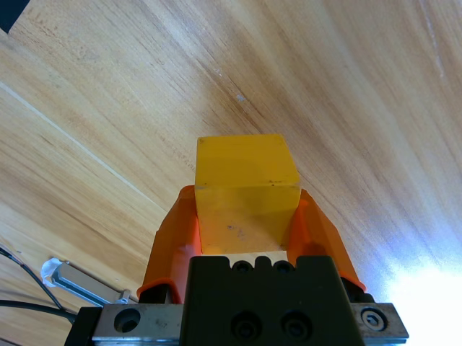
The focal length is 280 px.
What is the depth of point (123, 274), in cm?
26.3
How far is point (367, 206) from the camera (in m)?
0.213
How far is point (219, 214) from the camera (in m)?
0.119
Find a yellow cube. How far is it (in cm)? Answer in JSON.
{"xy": [247, 179], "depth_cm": 11.2}
